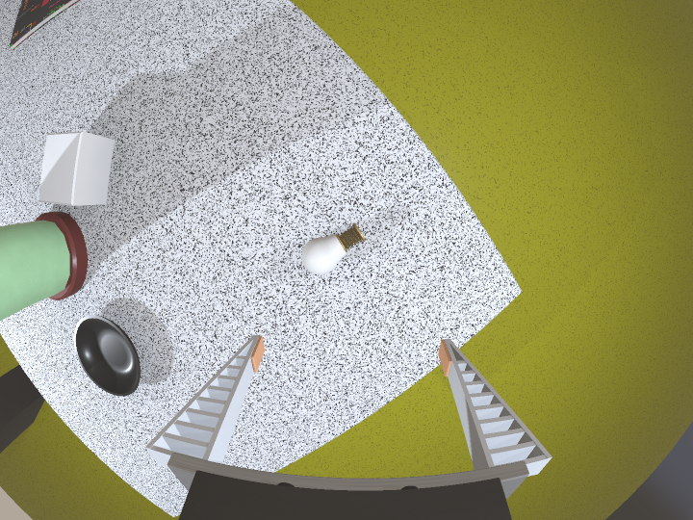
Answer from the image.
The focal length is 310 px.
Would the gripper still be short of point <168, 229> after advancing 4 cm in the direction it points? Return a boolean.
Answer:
True
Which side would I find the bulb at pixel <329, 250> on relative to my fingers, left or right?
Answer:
For the bulb at pixel <329, 250>, it's left.
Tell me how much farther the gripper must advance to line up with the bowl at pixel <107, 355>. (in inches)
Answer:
2.4 in along the approach axis.
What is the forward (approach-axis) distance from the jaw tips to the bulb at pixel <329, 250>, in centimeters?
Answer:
Estimated 9.0 cm.
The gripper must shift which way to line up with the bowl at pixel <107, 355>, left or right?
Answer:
My answer: left.
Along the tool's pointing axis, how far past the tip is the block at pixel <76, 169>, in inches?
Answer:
Around 2.5 in forward.
